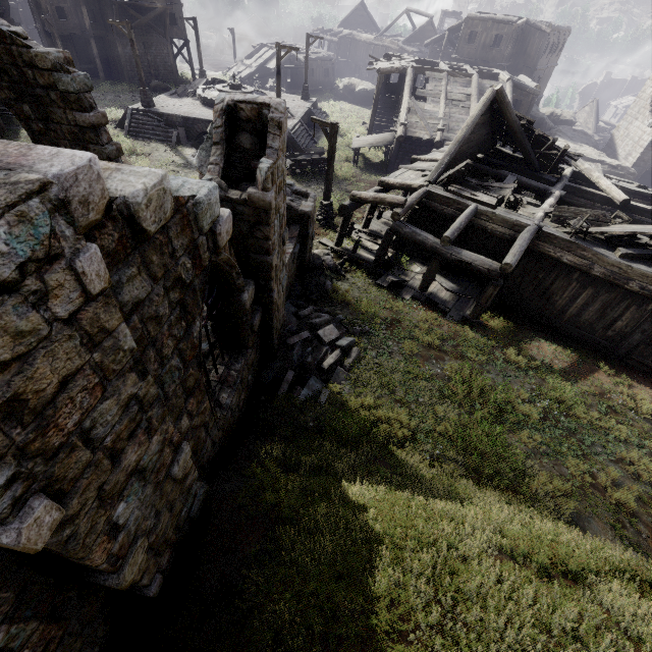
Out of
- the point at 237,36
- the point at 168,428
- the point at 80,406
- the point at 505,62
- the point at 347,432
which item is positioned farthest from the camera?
the point at 237,36

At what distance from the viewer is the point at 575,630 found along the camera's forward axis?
3396mm

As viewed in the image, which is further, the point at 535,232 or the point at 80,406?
the point at 535,232

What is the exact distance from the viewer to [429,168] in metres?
15.9

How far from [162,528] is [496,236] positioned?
45.3ft

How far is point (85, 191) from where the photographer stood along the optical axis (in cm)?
215

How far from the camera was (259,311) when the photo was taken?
7441mm

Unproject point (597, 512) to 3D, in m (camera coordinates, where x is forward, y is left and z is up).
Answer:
(7.44, -6.20, -4.27)

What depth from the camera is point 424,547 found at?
419 centimetres

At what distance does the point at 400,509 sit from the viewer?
15.6ft

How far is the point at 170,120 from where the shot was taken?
2408cm

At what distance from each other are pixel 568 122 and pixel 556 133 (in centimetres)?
1271

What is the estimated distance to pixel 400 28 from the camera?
243 feet

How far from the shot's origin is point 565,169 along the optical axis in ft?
57.6

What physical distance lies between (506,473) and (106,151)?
15.3m

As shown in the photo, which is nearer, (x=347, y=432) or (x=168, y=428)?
(x=168, y=428)

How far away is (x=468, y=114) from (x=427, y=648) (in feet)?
90.9

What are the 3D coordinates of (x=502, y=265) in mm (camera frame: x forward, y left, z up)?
(11102, -6019, 2064)

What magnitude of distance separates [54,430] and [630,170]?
37152 mm

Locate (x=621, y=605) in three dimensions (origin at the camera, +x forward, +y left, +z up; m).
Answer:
(3.51, -3.19, -3.01)

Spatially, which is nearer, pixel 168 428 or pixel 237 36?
pixel 168 428

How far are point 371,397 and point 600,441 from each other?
6717 mm

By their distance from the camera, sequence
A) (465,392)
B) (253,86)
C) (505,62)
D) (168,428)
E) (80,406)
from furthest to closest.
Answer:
1. (253,86)
2. (505,62)
3. (465,392)
4. (168,428)
5. (80,406)
